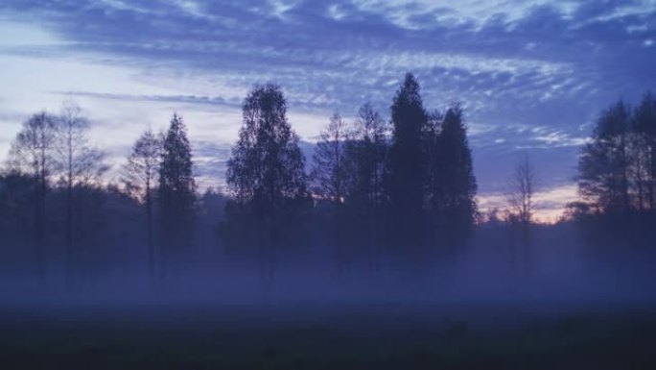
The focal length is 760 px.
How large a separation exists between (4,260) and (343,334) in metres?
48.6

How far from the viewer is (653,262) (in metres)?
62.2

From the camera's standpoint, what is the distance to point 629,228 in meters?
63.3

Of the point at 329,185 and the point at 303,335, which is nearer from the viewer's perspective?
the point at 303,335

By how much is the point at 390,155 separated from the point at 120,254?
91.1ft

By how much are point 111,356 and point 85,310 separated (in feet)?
54.7

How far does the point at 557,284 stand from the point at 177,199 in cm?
3286

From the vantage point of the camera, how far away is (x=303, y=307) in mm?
36875

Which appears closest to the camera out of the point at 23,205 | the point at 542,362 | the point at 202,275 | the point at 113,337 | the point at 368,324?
the point at 542,362

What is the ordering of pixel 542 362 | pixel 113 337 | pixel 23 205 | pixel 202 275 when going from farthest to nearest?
pixel 202 275 → pixel 23 205 → pixel 113 337 → pixel 542 362

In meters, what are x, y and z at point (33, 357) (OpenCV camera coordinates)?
(-6.74, 3.92, 17.28)

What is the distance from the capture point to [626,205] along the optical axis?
2490 inches

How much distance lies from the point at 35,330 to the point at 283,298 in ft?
88.8

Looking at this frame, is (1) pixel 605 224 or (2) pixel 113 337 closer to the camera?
(2) pixel 113 337

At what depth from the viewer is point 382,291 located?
56.5 m

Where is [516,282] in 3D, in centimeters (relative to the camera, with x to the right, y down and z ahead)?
(1667, 857, 6688)

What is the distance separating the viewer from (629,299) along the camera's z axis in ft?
145

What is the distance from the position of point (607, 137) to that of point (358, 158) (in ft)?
70.5

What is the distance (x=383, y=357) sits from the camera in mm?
17422

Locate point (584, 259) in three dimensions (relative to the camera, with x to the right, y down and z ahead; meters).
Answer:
(23.19, 6.76, 68.31)

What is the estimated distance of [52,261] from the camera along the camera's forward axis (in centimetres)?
5909

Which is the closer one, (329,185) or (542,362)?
(542,362)

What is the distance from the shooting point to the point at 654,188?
6284 centimetres
